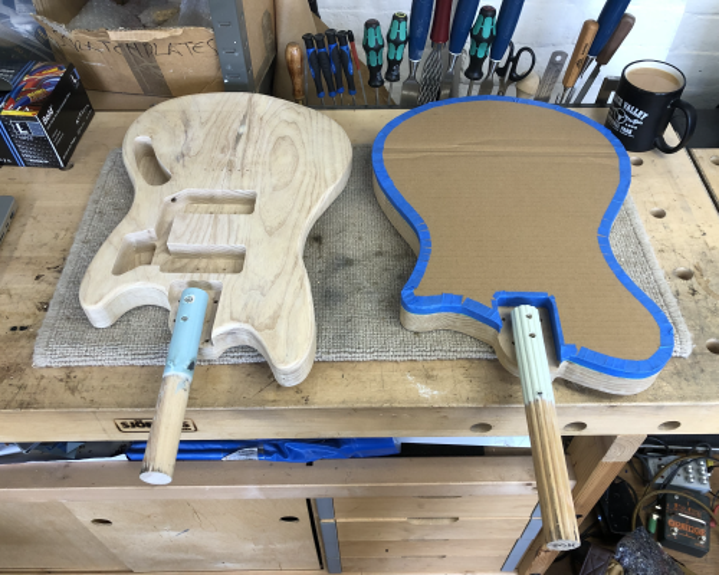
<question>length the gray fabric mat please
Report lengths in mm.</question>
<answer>approximately 846 mm</answer>
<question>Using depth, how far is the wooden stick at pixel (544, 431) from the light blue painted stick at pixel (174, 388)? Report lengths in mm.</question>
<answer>approximately 420 mm</answer>
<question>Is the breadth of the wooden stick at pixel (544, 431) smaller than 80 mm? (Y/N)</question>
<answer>Y</answer>
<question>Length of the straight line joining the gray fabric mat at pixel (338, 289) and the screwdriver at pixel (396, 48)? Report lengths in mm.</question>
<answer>approximately 506 mm</answer>
